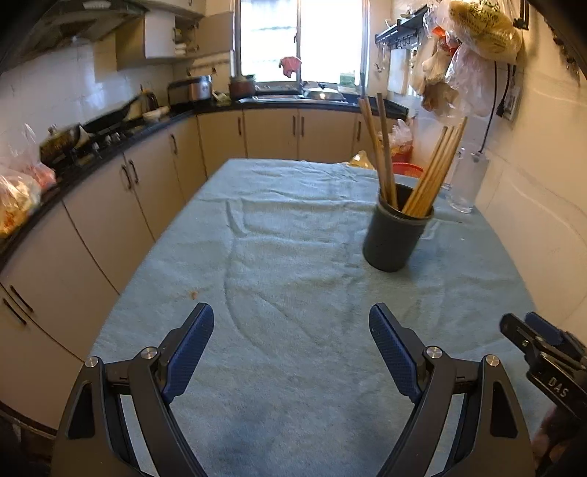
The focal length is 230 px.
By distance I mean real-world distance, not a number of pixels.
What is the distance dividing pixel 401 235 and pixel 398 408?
0.199 meters

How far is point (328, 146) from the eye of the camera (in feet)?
4.540

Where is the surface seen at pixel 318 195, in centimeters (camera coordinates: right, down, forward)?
(5.3, -9.8, 44.5)

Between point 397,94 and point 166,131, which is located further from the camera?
point 397,94

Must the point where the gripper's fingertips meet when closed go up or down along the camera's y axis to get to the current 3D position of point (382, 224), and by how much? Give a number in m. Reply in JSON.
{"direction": "up", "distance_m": 0.060}

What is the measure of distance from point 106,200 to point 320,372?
1.011 meters

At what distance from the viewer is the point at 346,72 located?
4.850ft

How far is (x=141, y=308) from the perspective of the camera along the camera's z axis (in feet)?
0.777

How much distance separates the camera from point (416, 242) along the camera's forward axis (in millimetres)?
268

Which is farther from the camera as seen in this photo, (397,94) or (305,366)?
(397,94)

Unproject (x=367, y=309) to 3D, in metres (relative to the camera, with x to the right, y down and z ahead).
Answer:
(0.091, 0.079, 0.255)

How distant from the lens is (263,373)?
19.6 centimetres

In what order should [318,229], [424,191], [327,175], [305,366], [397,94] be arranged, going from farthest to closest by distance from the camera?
[397,94] → [327,175] → [318,229] → [424,191] → [305,366]

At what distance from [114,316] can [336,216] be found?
0.389m

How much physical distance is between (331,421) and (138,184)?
3.883 feet

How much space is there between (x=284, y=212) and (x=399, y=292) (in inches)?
9.24

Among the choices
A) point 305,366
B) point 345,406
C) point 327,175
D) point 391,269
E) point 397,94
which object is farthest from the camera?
point 397,94

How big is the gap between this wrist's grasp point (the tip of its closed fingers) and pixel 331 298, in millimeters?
149

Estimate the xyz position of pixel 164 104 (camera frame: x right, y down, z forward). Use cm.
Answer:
(-104.6, -114.8, 137.3)

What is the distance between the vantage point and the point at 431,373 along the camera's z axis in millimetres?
61

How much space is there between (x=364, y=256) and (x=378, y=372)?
6.65 inches

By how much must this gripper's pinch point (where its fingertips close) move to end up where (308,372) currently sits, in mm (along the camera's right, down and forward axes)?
(17, 93, 68)

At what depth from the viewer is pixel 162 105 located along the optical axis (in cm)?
136.8

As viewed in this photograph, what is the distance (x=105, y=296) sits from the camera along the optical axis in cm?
72.8

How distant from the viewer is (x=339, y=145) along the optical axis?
1372mm

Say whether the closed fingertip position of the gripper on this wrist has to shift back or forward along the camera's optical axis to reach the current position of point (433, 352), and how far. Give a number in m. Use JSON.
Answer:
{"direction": "back", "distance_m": 0.062}

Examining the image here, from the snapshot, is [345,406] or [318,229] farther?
[318,229]
